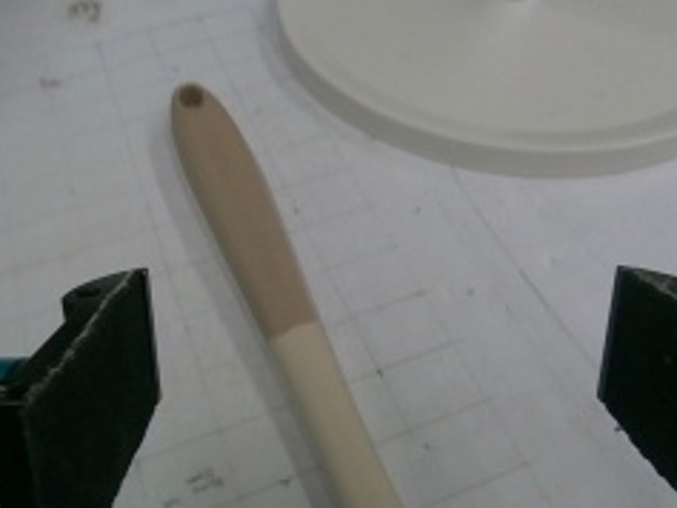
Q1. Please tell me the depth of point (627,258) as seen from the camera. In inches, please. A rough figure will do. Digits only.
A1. 8

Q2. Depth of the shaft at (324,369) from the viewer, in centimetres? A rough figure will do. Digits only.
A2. 17

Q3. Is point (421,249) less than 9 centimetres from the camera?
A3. No.

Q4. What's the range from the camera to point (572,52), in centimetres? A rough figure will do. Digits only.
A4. 25

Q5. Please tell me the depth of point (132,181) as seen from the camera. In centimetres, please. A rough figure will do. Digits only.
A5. 22

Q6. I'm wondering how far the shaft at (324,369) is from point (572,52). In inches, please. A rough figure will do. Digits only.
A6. 7

